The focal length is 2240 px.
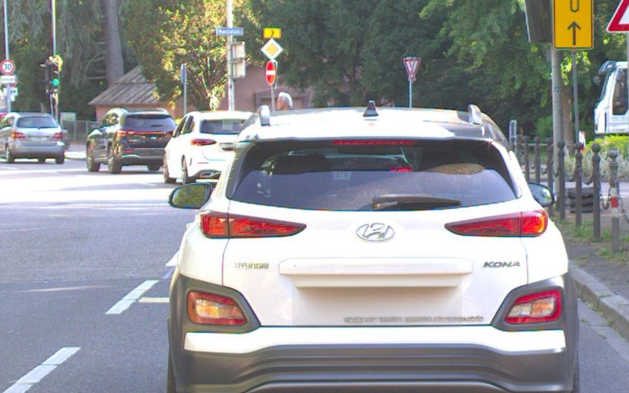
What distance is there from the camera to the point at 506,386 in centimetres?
927

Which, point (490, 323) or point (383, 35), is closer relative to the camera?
point (490, 323)

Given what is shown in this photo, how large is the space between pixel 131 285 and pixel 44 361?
5.89 meters

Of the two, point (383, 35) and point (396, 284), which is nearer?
point (396, 284)

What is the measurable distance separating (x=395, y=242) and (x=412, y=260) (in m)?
0.11

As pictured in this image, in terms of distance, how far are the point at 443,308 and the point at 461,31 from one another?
59.8m

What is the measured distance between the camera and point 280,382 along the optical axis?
9.25 meters

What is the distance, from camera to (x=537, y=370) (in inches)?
368

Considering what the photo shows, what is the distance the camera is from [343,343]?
9.27m

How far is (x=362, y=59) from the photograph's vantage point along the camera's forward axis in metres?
71.3

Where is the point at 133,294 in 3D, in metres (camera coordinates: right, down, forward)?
(-1.55, 0.83, 19.24)

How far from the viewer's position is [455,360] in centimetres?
926

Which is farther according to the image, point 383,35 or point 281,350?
point 383,35

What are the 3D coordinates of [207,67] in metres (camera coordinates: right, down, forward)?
(-3.70, -4.45, 78.13)

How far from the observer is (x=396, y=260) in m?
9.27

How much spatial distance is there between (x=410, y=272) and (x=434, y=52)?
59847 mm

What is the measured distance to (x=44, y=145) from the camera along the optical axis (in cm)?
6892

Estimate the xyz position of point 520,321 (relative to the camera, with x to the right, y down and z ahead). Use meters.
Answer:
(0.86, 0.52, 9.36)

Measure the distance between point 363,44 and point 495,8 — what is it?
179 inches

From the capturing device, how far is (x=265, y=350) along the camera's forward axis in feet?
30.5

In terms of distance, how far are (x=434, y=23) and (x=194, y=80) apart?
37.9 ft
